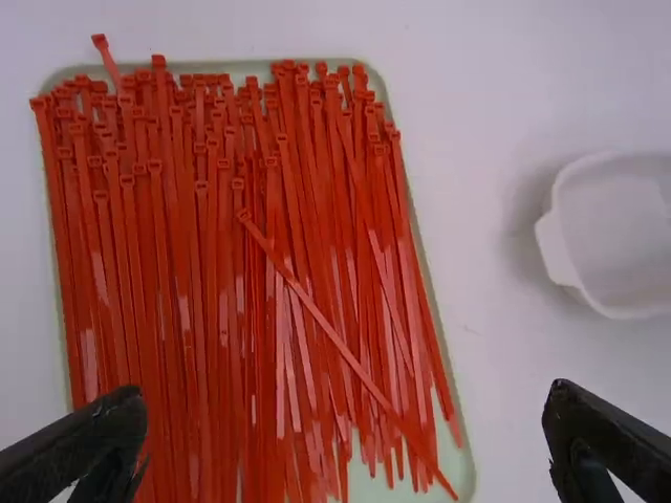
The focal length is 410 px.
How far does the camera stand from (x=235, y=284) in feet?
0.954

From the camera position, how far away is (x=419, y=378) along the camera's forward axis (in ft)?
1.029

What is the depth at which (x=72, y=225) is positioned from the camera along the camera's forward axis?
0.272m

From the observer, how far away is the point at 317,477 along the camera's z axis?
0.284 meters

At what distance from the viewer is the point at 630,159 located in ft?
1.258

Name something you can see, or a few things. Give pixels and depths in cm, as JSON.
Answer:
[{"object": "pale green tray", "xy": [425, 263], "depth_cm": 33.9}, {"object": "white dish", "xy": [613, 232], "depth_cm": 39.4}]

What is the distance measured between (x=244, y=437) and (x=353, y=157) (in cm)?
22.1

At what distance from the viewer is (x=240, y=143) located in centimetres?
31.2

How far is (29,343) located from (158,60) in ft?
0.700

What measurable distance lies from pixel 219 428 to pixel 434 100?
32.4 cm

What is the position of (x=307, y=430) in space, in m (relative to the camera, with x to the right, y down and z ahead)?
(-0.026, 0.122, 0.286)

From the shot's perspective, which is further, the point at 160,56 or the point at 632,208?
the point at 632,208

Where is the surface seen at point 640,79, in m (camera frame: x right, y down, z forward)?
(0.327, -0.195, 0.448)

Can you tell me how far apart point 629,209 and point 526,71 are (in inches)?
6.77

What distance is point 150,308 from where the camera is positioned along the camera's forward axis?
10.76 inches

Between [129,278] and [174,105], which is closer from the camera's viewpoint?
[129,278]

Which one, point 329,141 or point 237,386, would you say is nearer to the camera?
point 237,386

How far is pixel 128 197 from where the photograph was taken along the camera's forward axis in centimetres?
27.8
